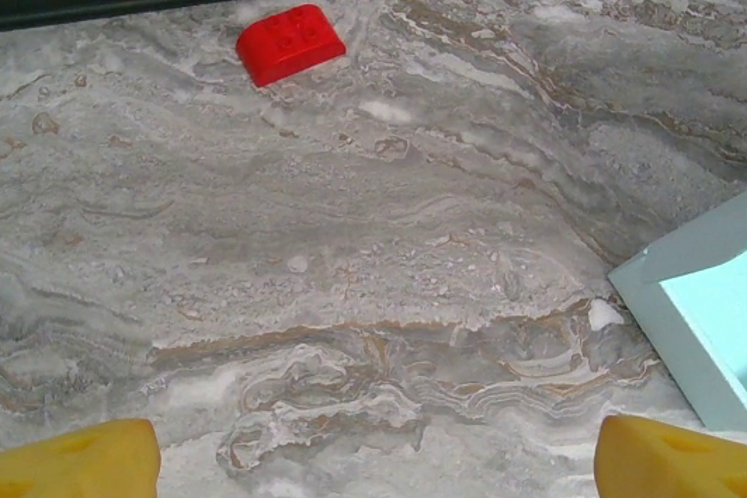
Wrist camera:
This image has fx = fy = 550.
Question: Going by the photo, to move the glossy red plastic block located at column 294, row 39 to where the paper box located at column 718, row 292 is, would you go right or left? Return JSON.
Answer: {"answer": "right"}

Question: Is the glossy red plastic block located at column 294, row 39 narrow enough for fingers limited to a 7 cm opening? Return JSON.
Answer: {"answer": true}

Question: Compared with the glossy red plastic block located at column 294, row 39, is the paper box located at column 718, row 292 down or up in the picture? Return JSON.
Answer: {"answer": "down"}

